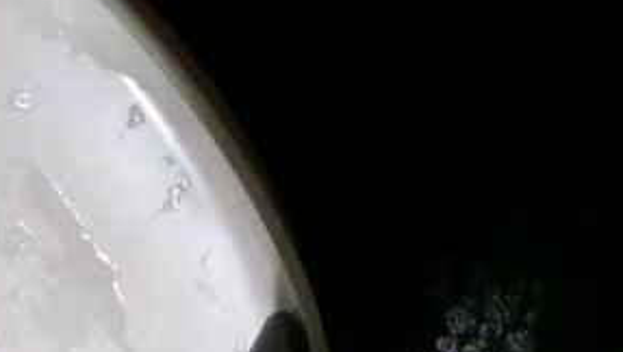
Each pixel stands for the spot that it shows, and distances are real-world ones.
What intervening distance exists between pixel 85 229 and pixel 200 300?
0.019m

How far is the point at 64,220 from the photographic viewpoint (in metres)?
0.097

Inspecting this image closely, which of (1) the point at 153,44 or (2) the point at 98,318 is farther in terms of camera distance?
(2) the point at 98,318

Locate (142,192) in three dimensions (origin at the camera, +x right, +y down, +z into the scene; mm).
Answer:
(-22, 2, 93)

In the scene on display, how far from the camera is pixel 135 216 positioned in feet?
0.310

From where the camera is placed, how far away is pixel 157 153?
0.294ft

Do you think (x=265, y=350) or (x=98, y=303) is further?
(x=98, y=303)

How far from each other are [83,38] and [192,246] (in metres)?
0.031

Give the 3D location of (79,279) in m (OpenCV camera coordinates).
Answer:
(-0.033, 0.014, 0.101)

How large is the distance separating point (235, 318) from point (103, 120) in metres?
0.033

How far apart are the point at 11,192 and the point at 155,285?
0.92 inches

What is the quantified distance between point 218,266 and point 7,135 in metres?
0.033

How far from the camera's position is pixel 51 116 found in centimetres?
9.0

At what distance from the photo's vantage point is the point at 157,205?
0.093m

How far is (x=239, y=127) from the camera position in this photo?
8.8 centimetres

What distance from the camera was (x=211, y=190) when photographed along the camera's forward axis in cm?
9.1

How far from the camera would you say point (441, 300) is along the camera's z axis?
94 millimetres

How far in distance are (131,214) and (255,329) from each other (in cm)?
2.3

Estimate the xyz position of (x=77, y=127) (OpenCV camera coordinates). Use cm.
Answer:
(-3.0, -0.6, 9.0)

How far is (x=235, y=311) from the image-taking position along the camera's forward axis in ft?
0.324
